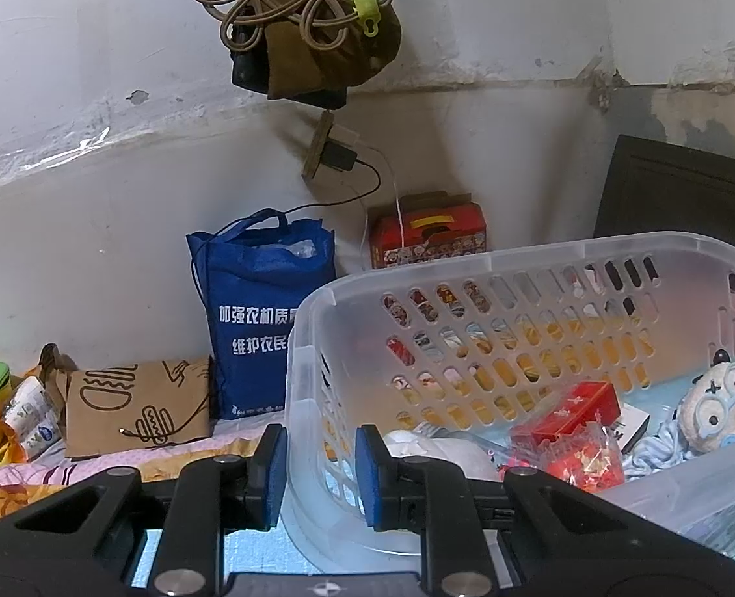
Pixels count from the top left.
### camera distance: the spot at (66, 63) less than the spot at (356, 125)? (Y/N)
Y

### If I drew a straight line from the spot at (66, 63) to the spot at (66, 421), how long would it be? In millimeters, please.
711 mm

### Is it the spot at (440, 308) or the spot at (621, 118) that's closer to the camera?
The spot at (440, 308)

